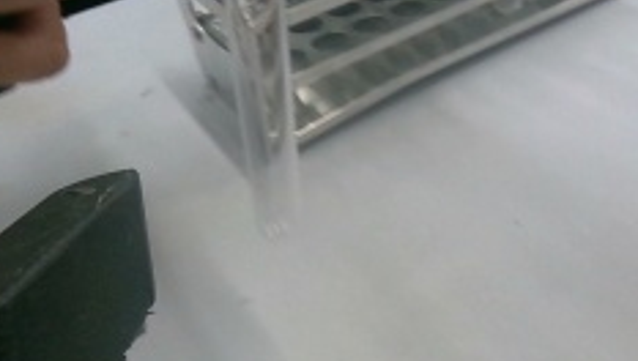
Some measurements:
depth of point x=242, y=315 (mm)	227
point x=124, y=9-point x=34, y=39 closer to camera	point x=34, y=39
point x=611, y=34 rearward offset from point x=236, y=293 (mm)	94
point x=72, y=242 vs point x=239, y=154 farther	point x=239, y=154
